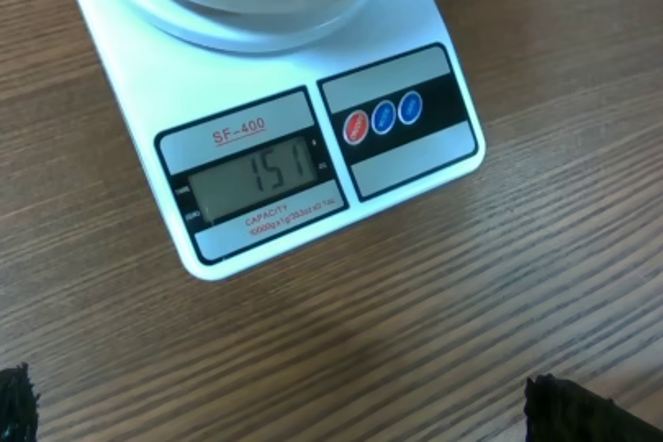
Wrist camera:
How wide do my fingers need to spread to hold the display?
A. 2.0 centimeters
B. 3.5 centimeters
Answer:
A
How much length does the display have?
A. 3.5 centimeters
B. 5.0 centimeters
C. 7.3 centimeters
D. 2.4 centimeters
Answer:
B
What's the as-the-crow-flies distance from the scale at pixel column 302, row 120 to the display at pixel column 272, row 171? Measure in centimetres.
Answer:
2.5 centimeters
